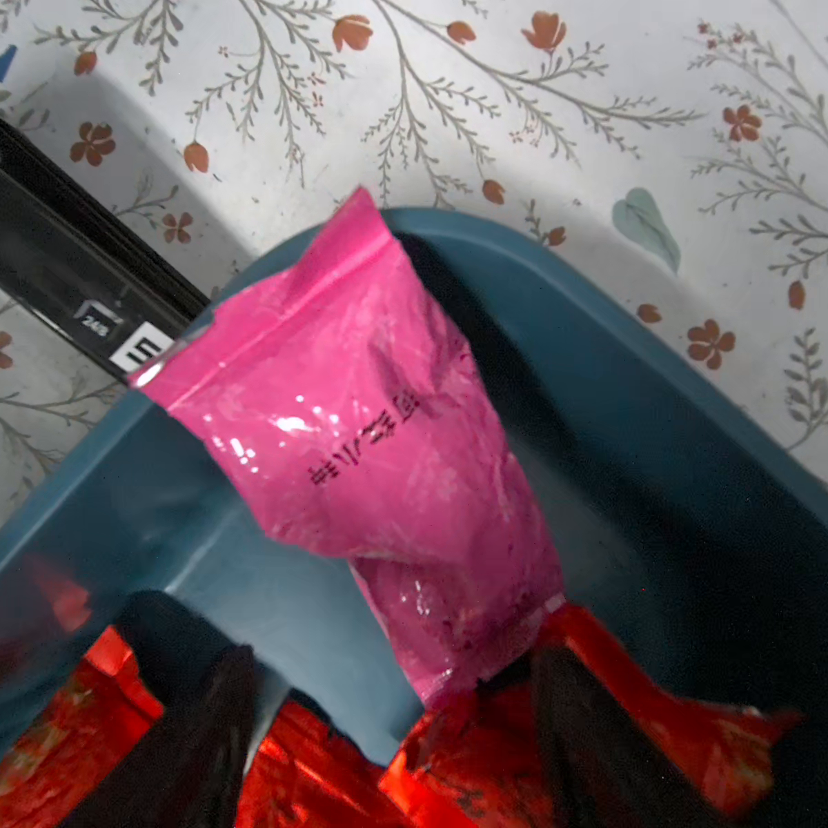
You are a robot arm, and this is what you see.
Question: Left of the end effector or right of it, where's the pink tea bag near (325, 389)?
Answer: left

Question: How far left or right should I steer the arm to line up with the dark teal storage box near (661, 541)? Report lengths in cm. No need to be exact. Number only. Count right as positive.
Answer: 8

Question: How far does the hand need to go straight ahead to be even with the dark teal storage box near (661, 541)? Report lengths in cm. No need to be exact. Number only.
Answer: 5

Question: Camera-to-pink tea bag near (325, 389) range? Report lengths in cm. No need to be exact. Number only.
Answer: 9

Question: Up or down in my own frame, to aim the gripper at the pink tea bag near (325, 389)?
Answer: up

